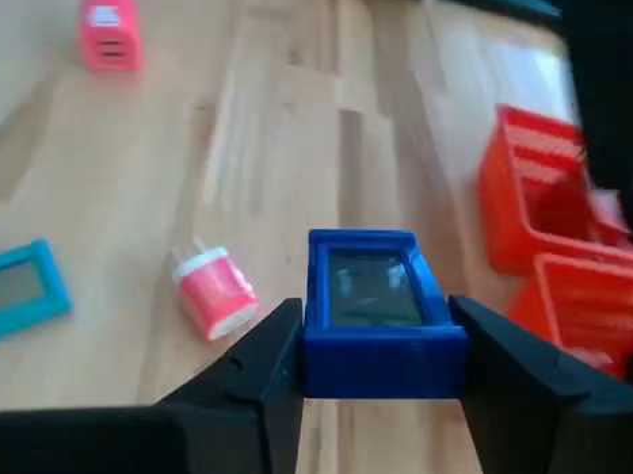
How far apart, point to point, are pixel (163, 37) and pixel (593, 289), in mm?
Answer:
It's about 347 mm.
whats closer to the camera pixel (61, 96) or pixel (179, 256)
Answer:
That's pixel (179, 256).
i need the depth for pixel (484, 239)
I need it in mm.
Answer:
It's about 305 mm away.
